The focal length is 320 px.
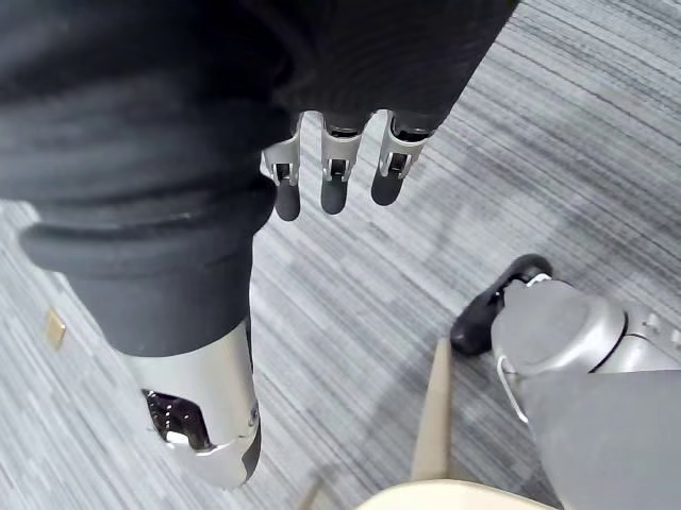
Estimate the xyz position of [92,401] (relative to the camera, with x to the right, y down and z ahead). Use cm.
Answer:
(-71.3, 40.0, 95.7)

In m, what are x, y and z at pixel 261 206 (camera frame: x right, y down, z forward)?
(-0.013, -0.011, 0.059)

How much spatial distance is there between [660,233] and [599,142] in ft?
0.509

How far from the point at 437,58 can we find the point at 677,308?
0.609 metres

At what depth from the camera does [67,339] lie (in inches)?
39.97

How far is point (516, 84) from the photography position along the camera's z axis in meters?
0.513

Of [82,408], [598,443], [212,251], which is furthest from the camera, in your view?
[82,408]

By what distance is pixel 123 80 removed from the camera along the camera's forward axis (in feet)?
0.115

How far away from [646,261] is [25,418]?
1825 mm

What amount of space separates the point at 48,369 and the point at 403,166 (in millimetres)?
1408

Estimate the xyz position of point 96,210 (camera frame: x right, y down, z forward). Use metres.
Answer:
(-0.032, -0.008, 0.043)

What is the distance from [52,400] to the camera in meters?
1.068

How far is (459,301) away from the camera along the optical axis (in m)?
0.545

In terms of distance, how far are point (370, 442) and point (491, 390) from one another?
0.789ft

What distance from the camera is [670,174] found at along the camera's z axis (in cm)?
44.2

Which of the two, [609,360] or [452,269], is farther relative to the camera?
[452,269]

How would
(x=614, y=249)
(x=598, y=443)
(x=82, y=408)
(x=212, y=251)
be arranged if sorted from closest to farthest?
1. (x=212, y=251)
2. (x=598, y=443)
3. (x=614, y=249)
4. (x=82, y=408)

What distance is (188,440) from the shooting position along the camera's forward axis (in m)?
0.075

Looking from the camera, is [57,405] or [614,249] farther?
[57,405]

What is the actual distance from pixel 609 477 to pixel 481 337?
35.9 cm

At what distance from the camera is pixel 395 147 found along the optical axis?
140 millimetres

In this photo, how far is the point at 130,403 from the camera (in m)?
0.870
